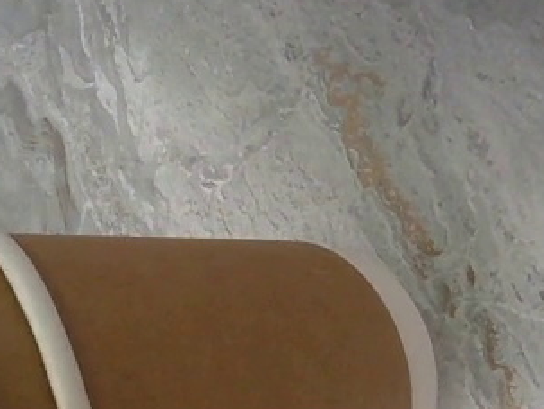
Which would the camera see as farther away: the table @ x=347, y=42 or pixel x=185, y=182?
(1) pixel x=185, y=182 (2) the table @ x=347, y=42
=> (1)
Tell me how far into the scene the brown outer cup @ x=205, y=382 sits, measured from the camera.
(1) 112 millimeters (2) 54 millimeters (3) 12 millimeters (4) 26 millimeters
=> (1)
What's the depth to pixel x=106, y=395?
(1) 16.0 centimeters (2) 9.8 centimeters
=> (2)
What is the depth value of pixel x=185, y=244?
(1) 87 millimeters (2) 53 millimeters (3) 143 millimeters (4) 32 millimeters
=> (3)
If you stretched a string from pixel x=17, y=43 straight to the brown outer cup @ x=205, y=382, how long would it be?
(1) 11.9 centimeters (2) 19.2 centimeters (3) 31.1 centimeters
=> (3)
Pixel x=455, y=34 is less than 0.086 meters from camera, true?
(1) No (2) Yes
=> (1)
